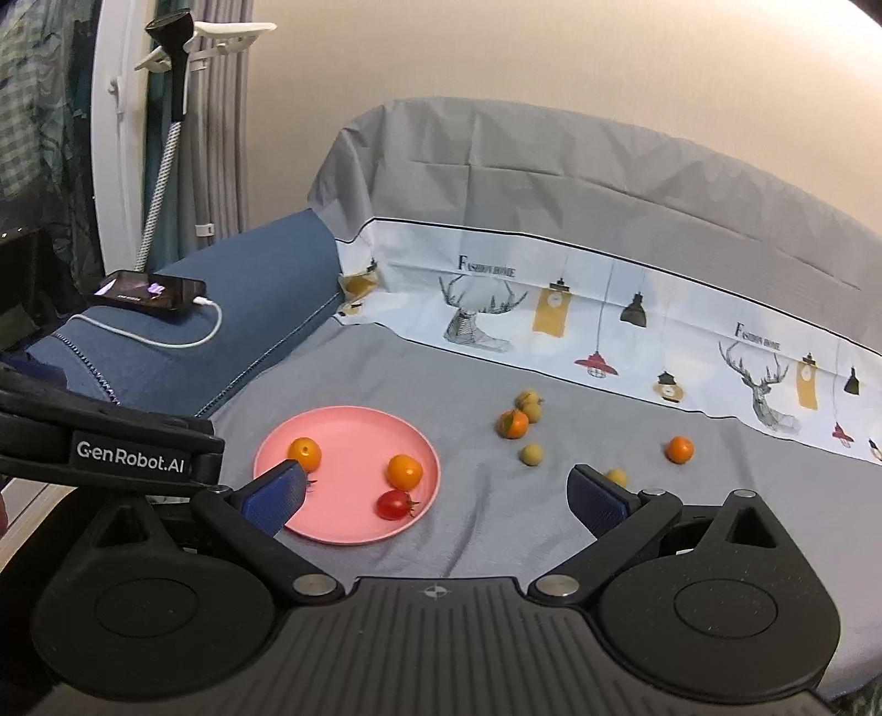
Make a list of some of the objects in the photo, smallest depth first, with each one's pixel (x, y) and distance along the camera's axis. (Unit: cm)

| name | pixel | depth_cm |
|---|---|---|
| red cherry tomato | [396, 504] | 38.9 |
| black smartphone | [159, 294] | 39.5 |
| orange fruit | [305, 450] | 41.7 |
| orange fruit | [403, 472] | 42.2 |
| pink plate | [356, 444] | 47.4 |
| small green-brown fruit | [531, 455] | 48.2 |
| orange fruit | [680, 449] | 49.5 |
| orange fruit | [512, 424] | 51.8 |
| blue sofa armrest | [273, 284] | 56.7 |
| small green-brown fruit | [526, 397] | 57.4 |

